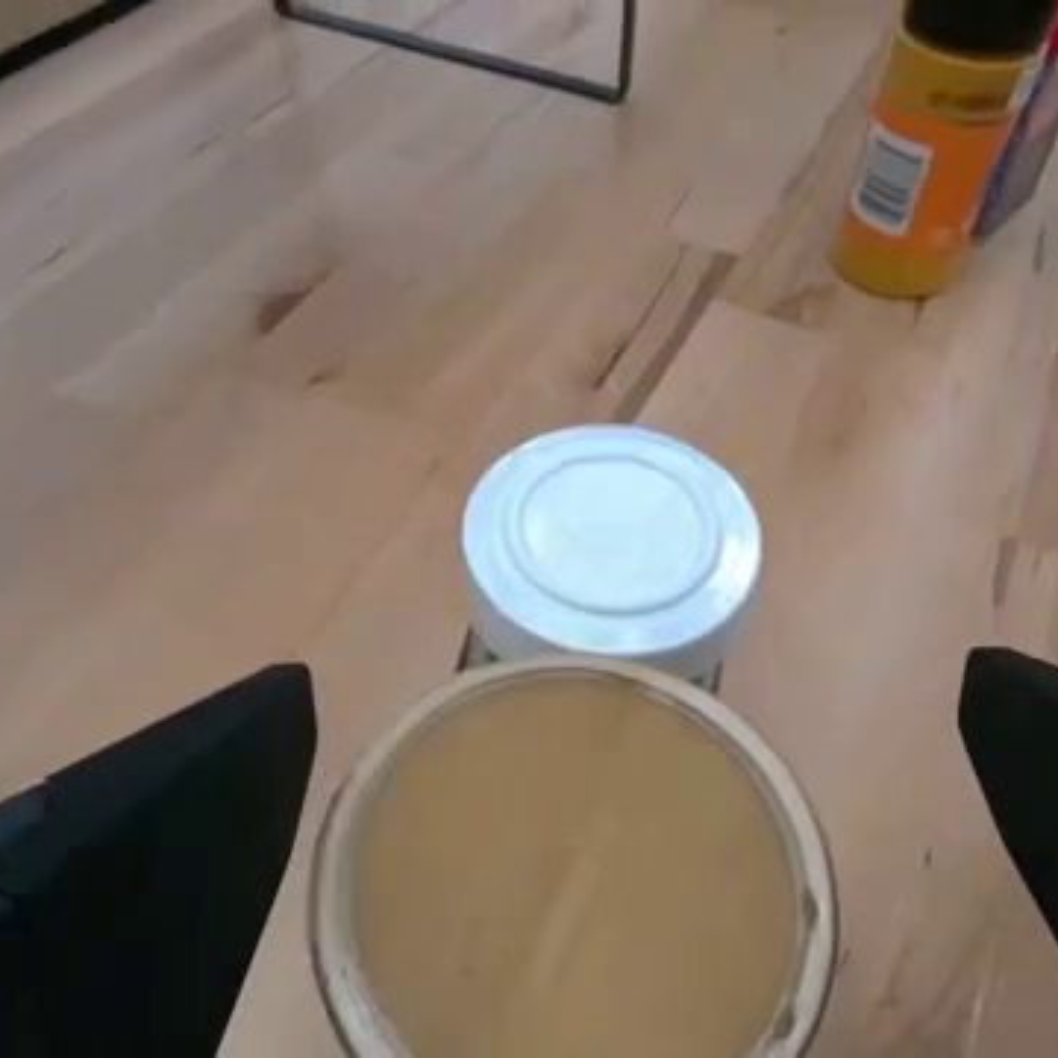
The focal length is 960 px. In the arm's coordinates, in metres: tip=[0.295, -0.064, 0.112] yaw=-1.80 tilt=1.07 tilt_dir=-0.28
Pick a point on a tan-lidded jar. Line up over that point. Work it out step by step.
Tan-lidded jar: pixel (574, 900)
Going straight down, the gripper lands at: (620, 749)
Error right in the picture ≈ -0.006 m
Error up in the picture ≈ -0.018 m
Picture right, in the arm's axes = (cos(yaw), sin(yaw)) = (cos(-1.80), sin(-1.80)) = (-0.227, -0.974)
Picture up, in the arm's axes = (-sin(yaw), cos(yaw)) = (0.974, -0.227)
Move = error right · picture right + error up · picture up = -0.006 · (-0.227, -0.974) + (-0.018) · (0.974, -0.227) = (-0.016, 0.010) m
New position = tip + move = (0.295, -0.064) + (-0.016, 0.010) = (0.279, -0.054) m
Distance to move = √((-0.016)² + 0.010²) = 0.019 m
Lined up before moving (within 0.02 m)? 0.019 < 0.02, so yes
